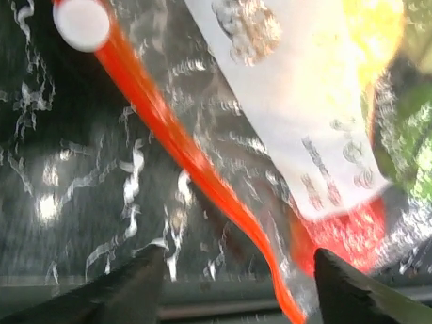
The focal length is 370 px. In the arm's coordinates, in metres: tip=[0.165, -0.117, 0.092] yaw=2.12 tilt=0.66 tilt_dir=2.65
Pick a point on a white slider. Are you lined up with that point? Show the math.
White slider: pixel (81, 21)
Going straight down, the gripper lands at: (158, 170)
Offset right in the picture ≈ -0.037 m
Offset up in the picture ≈ 0.084 m
Picture right, in the arm's axes = (cos(yaw), sin(yaw)) = (cos(2.12), sin(2.12)) = (-0.522, 0.853)
Picture up, in the arm's axes = (-sin(yaw), cos(yaw)) = (-0.853, -0.522)
Move = offset right * picture right + offset up * picture up = -0.037 * (-0.522, 0.853) + 0.084 * (-0.853, -0.522) = (-0.052, -0.075) m
Target = tip + move = (0.165, -0.117) + (-0.052, -0.075) = (0.113, -0.192) m
Distance to move = sqrt((-0.052)^2 + (-0.075)^2) = 0.091 m
Lined up (within 0.02 m)? 0.091 >= 0.02, so no
